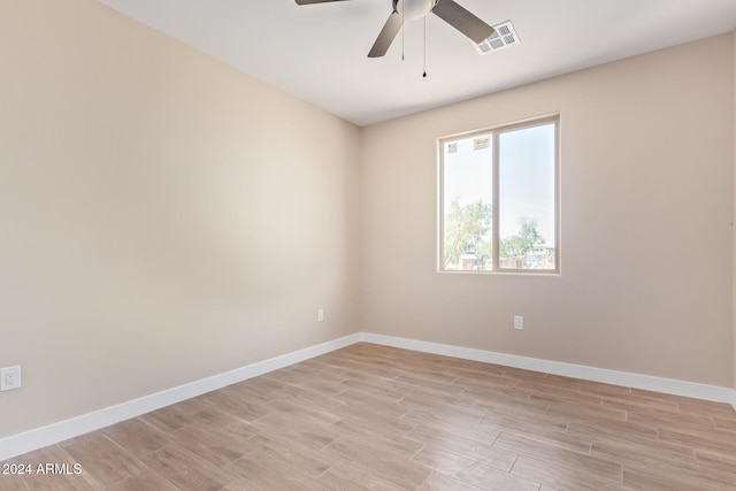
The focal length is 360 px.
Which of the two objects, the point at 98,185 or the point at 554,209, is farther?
the point at 554,209

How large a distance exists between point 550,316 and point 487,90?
2254 mm

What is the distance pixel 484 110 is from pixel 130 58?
10.0 feet

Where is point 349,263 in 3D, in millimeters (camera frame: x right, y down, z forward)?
(-236, 228, 4410)

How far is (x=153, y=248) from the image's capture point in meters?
2.54

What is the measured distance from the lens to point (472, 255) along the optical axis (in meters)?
3.81

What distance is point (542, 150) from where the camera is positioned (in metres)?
3.40

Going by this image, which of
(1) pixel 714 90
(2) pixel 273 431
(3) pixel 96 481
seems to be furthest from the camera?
(1) pixel 714 90

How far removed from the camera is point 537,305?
333 centimetres

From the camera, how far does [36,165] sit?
2021mm

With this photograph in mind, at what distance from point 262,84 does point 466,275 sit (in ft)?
9.03

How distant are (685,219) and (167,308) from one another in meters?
3.96

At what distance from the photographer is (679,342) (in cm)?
273

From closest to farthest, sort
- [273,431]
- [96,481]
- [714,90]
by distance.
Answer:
[96,481], [273,431], [714,90]

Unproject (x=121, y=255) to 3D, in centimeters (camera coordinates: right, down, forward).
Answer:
(-165, 7, 237)

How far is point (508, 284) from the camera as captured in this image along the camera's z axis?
11.4 ft

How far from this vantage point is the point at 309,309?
3832 mm

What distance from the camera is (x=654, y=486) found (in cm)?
166

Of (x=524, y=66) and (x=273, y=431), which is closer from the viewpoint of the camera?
(x=273, y=431)

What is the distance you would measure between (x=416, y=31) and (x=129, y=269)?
2.61 meters

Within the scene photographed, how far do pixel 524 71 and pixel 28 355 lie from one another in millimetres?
4083

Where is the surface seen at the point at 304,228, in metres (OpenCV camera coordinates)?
(-0.68, -0.18, 3.79)
